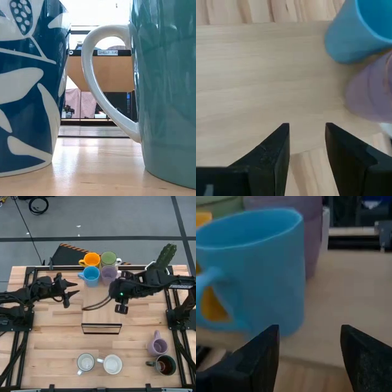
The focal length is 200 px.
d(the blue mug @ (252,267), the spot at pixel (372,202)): 2691 millimeters
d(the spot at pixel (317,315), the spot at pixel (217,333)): 100 millimeters
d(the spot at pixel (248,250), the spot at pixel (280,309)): 58 millimeters
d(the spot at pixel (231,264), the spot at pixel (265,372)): 78 millimeters
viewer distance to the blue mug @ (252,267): 131 millimeters
